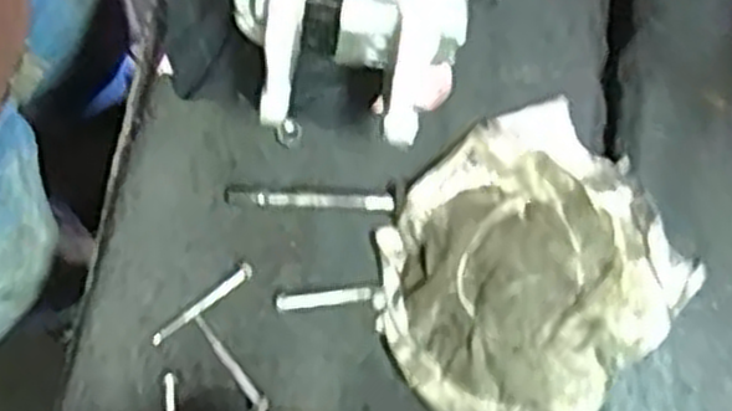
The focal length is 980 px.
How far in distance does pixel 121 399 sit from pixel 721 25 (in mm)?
411

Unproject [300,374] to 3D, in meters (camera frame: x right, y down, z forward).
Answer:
(-0.036, 0.092, 0.537)

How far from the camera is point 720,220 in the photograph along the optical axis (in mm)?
564

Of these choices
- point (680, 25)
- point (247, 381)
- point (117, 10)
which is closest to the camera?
point (247, 381)

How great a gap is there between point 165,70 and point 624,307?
0.960 feet

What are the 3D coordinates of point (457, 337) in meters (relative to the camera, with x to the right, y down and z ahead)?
(0.050, 0.072, 0.538)

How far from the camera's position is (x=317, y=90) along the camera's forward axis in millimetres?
583

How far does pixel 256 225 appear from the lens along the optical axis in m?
0.560

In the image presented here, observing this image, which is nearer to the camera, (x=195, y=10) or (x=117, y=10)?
(x=195, y=10)

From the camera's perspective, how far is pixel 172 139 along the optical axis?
22.19 inches

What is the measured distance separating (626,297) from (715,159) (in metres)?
0.101

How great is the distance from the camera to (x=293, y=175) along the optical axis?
22.27 inches

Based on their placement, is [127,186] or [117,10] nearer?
[127,186]

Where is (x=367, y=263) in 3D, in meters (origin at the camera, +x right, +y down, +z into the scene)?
(0.000, 0.033, 0.558)

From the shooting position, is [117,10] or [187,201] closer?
[187,201]

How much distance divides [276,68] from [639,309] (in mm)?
238

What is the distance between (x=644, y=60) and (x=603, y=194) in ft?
0.310

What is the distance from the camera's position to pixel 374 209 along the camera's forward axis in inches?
22.00

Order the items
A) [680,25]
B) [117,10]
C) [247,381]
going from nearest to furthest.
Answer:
[247,381] < [680,25] < [117,10]

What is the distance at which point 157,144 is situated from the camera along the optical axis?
563 mm

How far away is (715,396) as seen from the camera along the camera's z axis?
53.9 centimetres

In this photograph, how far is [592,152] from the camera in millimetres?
576

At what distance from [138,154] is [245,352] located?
0.426 ft
